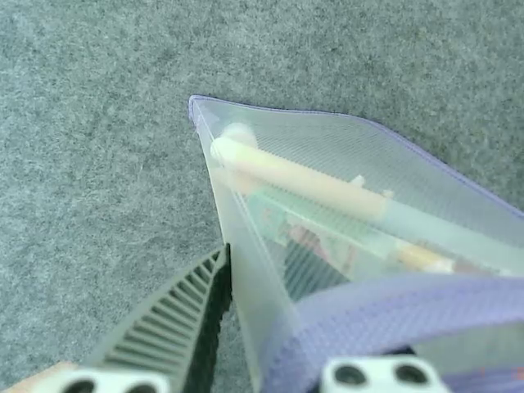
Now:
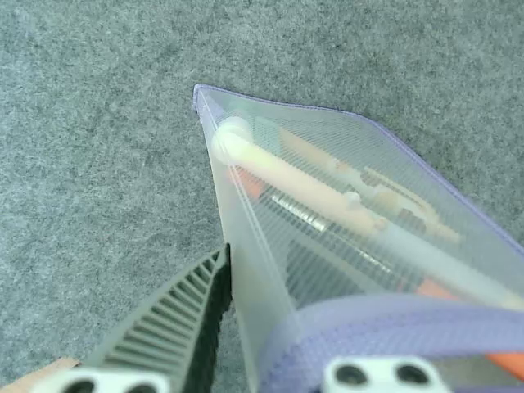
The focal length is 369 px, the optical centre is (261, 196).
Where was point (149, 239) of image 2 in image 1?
[147, 242]
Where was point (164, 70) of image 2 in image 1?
[162, 74]
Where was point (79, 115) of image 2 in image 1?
[77, 120]
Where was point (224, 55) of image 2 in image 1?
[221, 59]
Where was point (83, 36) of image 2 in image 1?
[80, 41]
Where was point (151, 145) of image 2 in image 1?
[148, 148]
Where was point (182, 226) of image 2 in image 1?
[180, 229]
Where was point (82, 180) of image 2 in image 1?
[80, 184]
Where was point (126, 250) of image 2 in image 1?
[124, 253]
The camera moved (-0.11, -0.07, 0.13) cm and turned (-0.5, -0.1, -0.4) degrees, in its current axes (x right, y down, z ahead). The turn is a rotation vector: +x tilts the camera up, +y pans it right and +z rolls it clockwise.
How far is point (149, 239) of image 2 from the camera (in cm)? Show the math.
In image 1: (147, 242)
Lens distortion: small
Without the rotation = (147, 242) rotated by (0.5, 0.1, 0.4) degrees = (148, 238)
Shift in x = 148 - 149 = -1 px, too small to triangulate
Depth by eye ~ 25.3 cm
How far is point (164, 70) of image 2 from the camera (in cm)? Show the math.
In image 1: (162, 74)
Lens distortion: small
Without the rotation = (162, 74) rotated by (0.5, 0.1, 0.4) degrees = (163, 70)
Shift in x = 163 - 164 = -1 px, too small to triangulate
Depth by eye ~ 24.3 cm
